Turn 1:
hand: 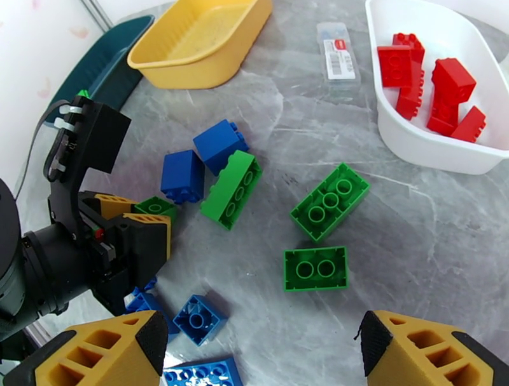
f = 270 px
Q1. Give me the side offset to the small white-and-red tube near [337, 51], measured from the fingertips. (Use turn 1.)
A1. Right 8.8 cm

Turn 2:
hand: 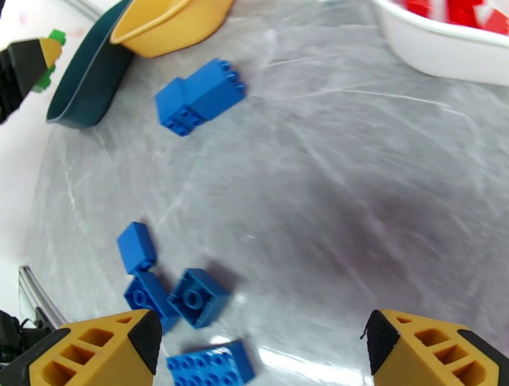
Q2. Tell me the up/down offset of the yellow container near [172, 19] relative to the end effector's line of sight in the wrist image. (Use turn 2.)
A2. Up 14.3 cm

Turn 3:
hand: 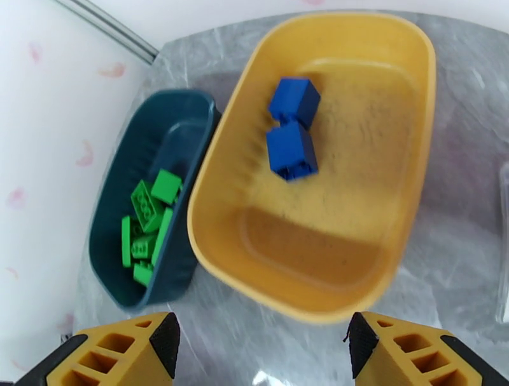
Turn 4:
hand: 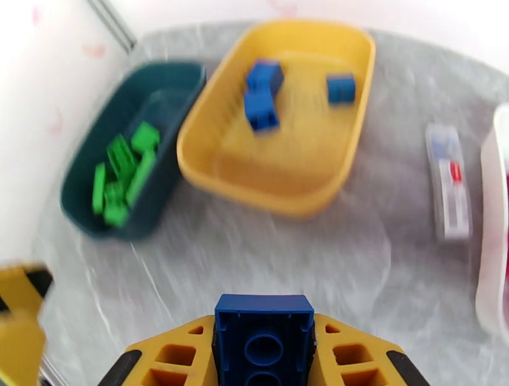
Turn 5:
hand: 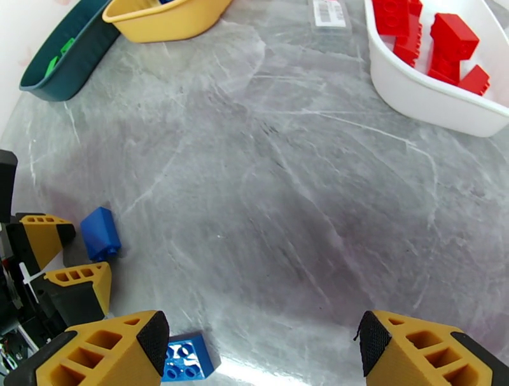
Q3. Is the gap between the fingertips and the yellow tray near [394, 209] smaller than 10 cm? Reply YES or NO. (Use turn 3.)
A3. NO

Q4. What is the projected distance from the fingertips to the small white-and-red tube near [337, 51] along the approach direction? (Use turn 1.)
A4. Roughly 26.2 cm

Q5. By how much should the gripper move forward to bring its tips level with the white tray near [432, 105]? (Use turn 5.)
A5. Roughly 10.9 cm

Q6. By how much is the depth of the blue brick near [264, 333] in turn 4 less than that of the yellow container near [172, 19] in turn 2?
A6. 13.7 cm

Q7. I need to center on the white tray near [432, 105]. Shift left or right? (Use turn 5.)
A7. Right

